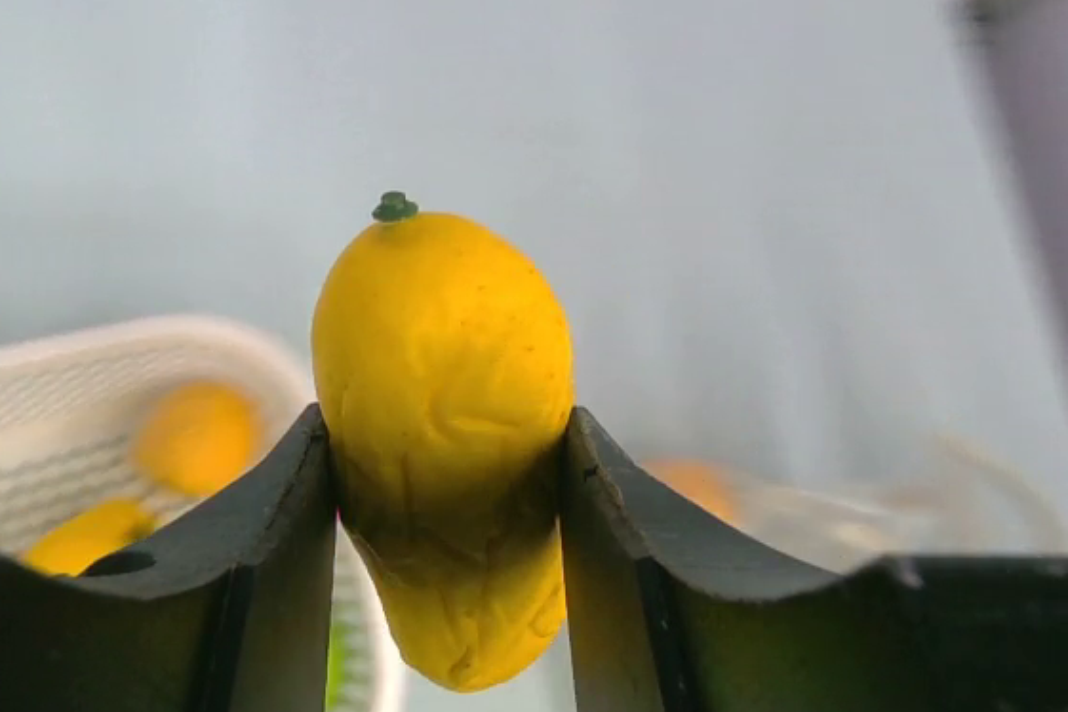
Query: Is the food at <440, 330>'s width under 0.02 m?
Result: No
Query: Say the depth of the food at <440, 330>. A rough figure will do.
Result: That's 11 cm.
